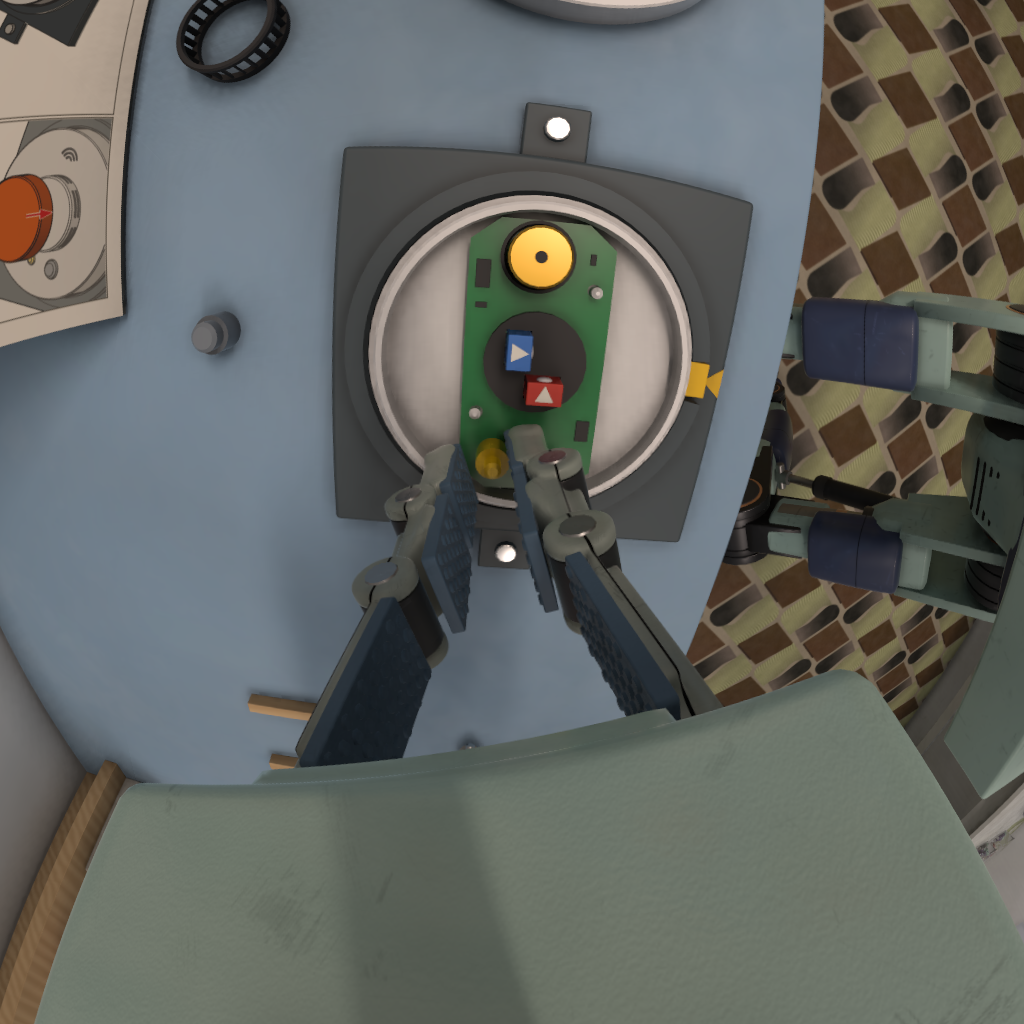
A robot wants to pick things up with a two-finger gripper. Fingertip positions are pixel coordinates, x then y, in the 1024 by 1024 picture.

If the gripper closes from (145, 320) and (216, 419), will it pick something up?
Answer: No

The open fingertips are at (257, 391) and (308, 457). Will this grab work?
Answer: No

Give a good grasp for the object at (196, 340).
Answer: [[211, 288], [236, 374]]

